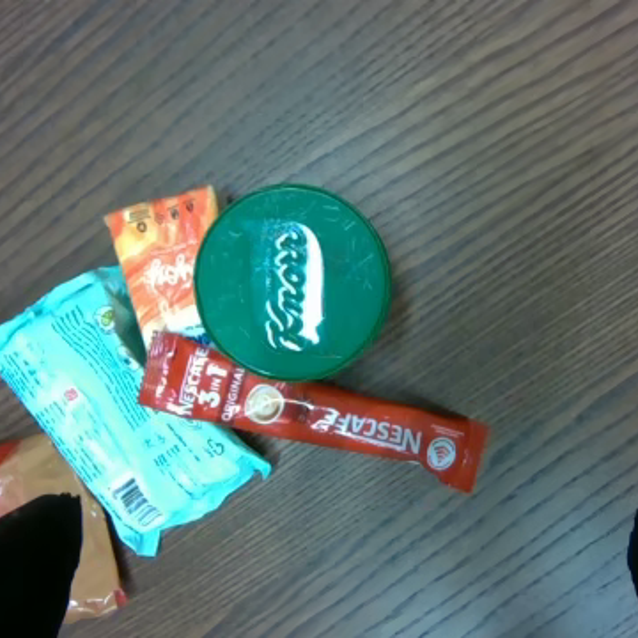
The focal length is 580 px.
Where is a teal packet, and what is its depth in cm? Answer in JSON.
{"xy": [160, 463], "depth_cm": 26.0}
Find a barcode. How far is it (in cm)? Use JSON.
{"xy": [144, 513], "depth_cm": 26.5}
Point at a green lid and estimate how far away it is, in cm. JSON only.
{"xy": [295, 268], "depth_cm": 19.0}
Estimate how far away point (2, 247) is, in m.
0.281
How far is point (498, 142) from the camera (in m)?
0.265
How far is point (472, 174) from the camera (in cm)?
26.7
